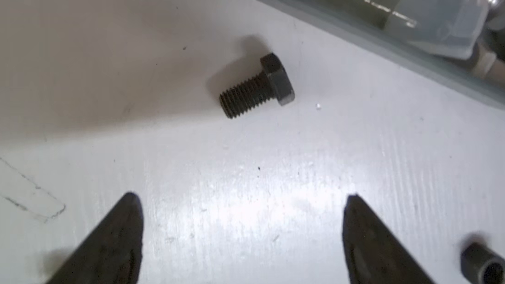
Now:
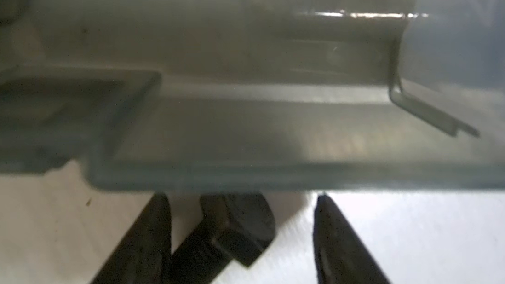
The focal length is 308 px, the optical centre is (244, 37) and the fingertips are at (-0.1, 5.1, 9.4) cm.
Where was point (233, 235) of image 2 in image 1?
[280, 77]
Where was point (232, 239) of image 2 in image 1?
[280, 78]
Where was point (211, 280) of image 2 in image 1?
[252, 106]
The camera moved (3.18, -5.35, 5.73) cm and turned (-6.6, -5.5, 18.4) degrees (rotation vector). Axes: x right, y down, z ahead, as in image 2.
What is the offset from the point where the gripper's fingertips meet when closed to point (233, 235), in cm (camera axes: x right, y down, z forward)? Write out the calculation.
Match in image 1: (280, 77)
Lens distortion: small
Corrected for the turn = (280, 77) rotated by (6.6, 5.5, -18.4) degrees = (315, 24)
Parallax in y = 24 - 235 = -211 px
Pixels from centre = 24 - 37 = -13 px
Depth = (focal length * move down - pixels from centre * move ahead) / parallax = (308 * (-5.35) - (-13) * 5.73) / (-211) = (-1647.8 - (-74.49)) / (-211) = -1573.31 / (-211) = 7.5 cm
Right of the camera ~ -0.3 cm
Down from the camera ~ 4.5 cm
Offset = (right, down, depth) - fingertips = (-0.3, 4.5, 7.5) - (-0.1, 5.1, 9.4) = (-0.2, -0.6, -1.9) cm
Would the fingertips close on that exact spot? maybe
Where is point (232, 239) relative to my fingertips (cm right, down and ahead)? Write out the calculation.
Match in image 1: (280, 78)
Lens distortion: small
Corrected for the turn = (280, 78) rotated by (6.6, 5.5, -18.4) degrees = (315, 25)
Parallax in y = 25 - 239 = -214 px
Pixels from centre = 25 - 37 = -12 px
Depth = (focal length * move down - pixels from centre * move ahead) / parallax = (308 * (-5.35) - (-12) * 5.73) / (-214) = (-1647.8 - (-68.76)) / (-214) = -1579.04 / (-214) = 7.4 cm
Right of the camera ~ -0.3 cm
Down from the camera ~ 4.5 cm
Offset = (right, down, depth) - fingertips = (-0.3, 4.5, 7.4) - (-0.1, 5.1, 9.4) = (-0.2, -0.6, -2.0) cm
Would the fingertips close on that exact spot? maybe
